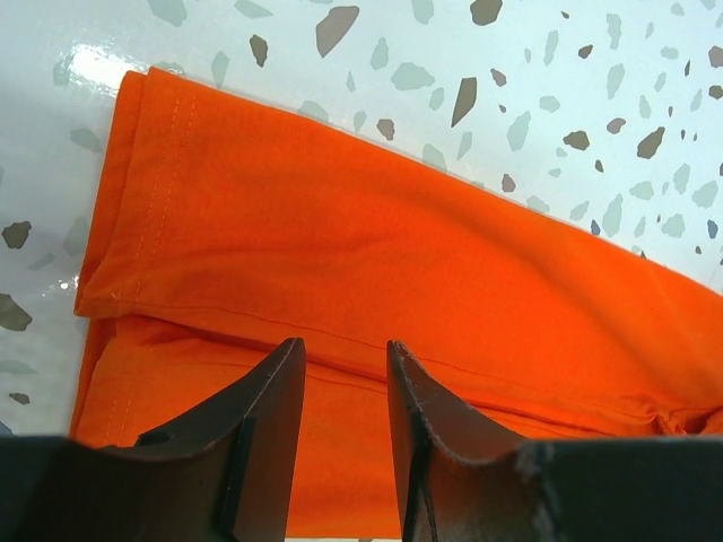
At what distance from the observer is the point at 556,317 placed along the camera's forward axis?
27.4 centimetres

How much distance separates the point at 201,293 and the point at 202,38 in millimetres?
108

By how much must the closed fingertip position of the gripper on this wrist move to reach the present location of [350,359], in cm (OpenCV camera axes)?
(-0.1, 2.1, 8.6)

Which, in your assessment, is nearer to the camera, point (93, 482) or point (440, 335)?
point (93, 482)

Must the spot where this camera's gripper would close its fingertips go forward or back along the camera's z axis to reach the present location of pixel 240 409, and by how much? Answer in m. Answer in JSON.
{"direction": "back", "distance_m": 0.062}

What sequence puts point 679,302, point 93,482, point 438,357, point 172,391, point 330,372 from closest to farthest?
point 93,482 → point 172,391 → point 330,372 → point 438,357 → point 679,302

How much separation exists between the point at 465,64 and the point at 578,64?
0.237 feet

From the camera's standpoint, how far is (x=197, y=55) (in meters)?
0.183

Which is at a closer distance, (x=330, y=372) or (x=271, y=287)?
(x=271, y=287)

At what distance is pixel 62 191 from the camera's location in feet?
0.585

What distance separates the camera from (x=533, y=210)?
0.840ft

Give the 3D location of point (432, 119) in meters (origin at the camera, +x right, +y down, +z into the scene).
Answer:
(0.032, -0.079, 0.223)

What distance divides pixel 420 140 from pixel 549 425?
0.206 meters

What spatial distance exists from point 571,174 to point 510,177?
0.043m

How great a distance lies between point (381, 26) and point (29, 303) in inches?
7.78

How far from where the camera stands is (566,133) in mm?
251

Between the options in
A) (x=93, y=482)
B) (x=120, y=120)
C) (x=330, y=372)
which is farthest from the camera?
(x=330, y=372)

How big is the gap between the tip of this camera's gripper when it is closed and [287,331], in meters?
0.075

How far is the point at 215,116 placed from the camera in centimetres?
18.2

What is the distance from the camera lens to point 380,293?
0.232m

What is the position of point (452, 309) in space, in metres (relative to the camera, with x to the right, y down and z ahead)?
(0.047, 0.020, 0.249)

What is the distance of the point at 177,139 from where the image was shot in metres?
0.179

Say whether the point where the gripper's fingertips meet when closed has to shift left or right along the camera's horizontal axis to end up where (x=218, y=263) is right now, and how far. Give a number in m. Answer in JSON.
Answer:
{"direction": "left", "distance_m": 0.059}

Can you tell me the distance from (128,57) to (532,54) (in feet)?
0.641

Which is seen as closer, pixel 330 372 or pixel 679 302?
pixel 330 372

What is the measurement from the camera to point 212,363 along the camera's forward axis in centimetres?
20.6

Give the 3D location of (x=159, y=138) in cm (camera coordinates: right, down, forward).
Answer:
(-8.5, -5.5, 17.7)
